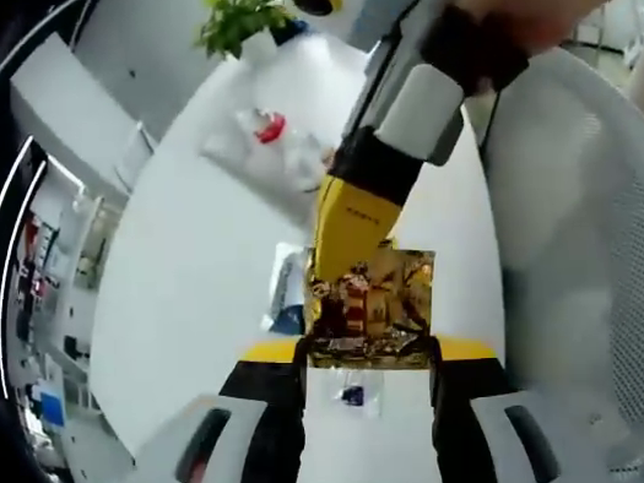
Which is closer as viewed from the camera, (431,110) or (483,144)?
(431,110)

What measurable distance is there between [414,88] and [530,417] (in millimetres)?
99

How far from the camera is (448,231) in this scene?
0.256 meters

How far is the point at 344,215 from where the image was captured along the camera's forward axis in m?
0.083

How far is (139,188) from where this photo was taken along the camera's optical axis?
85.6 centimetres

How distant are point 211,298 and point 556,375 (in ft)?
1.493

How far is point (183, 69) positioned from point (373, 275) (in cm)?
299.7

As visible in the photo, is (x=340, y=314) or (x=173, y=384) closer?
(x=340, y=314)

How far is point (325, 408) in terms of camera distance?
23.7cm

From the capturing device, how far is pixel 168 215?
0.580 metres

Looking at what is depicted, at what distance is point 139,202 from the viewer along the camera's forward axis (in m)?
0.775

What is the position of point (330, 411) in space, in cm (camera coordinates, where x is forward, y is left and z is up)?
(23.4, -0.3, -18.0)

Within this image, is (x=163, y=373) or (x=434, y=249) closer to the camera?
(x=434, y=249)

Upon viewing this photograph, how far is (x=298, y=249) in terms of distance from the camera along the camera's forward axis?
1.096 ft

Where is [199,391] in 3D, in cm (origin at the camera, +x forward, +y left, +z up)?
(32.0, 19.7, -23.0)

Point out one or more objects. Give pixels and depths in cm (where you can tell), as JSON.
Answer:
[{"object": "white counter", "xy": [199, 283], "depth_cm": 40.8}, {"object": "potted plant", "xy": [236, 14]}, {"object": "white mesh chair", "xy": [604, 245]}, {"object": "gold foil sachet", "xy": [372, 307], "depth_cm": 12.8}]

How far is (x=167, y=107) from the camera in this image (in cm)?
237.5

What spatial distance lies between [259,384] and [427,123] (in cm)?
9.7
